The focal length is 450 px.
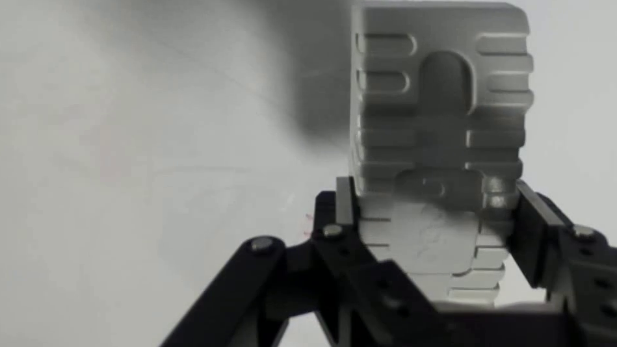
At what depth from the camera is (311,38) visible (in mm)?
311

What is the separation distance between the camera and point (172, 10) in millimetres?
300

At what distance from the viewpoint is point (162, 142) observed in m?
0.302

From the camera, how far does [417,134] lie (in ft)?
0.461

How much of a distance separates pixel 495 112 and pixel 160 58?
233 mm

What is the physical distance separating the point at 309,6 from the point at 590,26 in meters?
0.225

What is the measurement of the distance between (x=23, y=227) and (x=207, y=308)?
0.824 ft

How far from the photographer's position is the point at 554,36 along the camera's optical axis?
1.083ft

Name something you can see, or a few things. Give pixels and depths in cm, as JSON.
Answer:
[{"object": "grey ribbed eraser", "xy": [388, 138], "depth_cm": 14.0}]

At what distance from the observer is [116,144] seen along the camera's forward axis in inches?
11.75

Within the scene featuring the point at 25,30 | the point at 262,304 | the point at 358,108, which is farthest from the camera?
the point at 25,30

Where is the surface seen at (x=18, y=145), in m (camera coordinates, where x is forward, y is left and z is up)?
(0.291, 0.179, 0.018)

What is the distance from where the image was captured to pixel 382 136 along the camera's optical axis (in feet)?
0.461

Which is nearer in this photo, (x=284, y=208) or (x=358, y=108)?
(x=358, y=108)

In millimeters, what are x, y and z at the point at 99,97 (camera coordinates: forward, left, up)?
(296, 134, 49)

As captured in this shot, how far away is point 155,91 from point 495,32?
231 mm

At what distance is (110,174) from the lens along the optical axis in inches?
11.76
